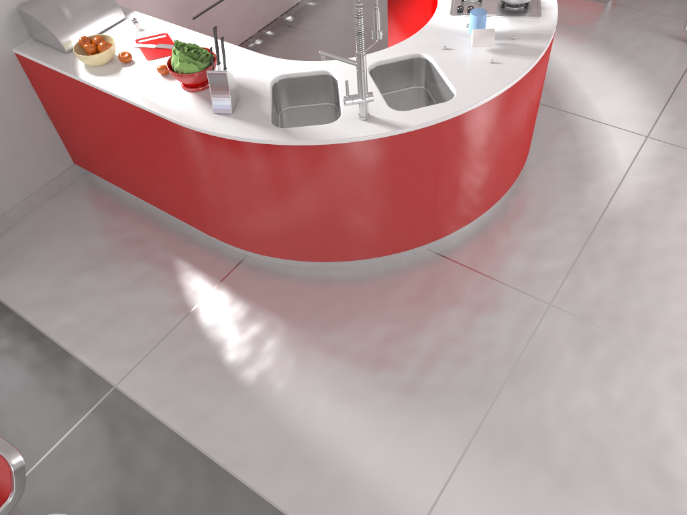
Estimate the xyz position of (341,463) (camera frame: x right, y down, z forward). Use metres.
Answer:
(-0.01, 0.86, 2.48)

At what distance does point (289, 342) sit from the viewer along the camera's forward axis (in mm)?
2883

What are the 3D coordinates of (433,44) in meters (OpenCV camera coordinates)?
(0.43, -1.03, 2.89)

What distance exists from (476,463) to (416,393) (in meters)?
0.39

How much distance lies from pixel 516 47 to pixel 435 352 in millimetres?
1496

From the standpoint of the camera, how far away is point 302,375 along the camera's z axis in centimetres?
276

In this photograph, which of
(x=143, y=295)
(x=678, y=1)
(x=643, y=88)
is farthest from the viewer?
(x=678, y=1)

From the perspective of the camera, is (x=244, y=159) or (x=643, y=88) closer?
(x=244, y=159)

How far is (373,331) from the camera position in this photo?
289cm

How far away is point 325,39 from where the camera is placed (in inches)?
184

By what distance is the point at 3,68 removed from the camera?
3145 mm

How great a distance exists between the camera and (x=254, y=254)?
127 inches

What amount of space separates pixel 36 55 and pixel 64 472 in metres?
2.08

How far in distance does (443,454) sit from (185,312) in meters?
1.45

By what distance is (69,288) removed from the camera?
320 cm

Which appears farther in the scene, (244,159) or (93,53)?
(93,53)

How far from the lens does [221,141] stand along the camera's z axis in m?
2.59

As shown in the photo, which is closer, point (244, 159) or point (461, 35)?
point (244, 159)

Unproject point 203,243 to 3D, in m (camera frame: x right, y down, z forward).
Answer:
(-0.79, -0.08, 3.34)

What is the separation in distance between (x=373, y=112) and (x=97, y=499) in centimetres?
199

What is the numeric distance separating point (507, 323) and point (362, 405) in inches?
32.0

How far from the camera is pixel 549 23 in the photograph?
294 cm

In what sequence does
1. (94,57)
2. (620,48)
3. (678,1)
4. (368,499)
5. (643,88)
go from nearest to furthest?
1. (368,499)
2. (94,57)
3. (643,88)
4. (620,48)
5. (678,1)
